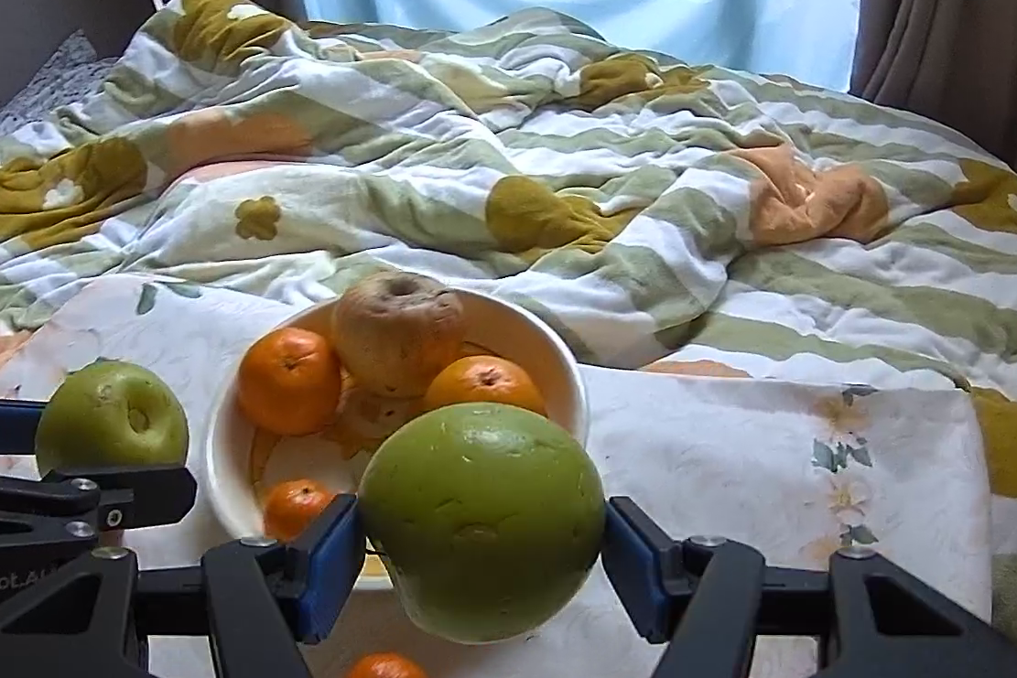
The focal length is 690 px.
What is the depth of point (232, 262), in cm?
79.8
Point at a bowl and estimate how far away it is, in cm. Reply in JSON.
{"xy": [247, 460], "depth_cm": 34.3}
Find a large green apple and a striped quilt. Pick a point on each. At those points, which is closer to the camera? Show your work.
Large green apple: at (481, 505), depth ≈ 11.3 cm
Striped quilt: at (699, 220), depth ≈ 71.2 cm
Compare the depths: 11.3 < 71.2
Closer: large green apple
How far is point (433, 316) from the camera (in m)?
0.341
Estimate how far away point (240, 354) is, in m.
0.422
